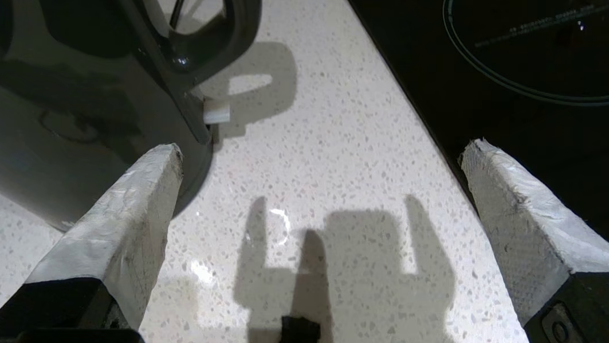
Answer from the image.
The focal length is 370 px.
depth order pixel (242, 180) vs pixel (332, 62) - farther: pixel (332, 62)
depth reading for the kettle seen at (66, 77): 14.8cm
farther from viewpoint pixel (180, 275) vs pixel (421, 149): pixel (421, 149)
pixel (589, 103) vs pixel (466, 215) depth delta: 4.4cm
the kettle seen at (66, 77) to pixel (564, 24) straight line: 41.8cm
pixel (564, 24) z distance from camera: 36.3cm
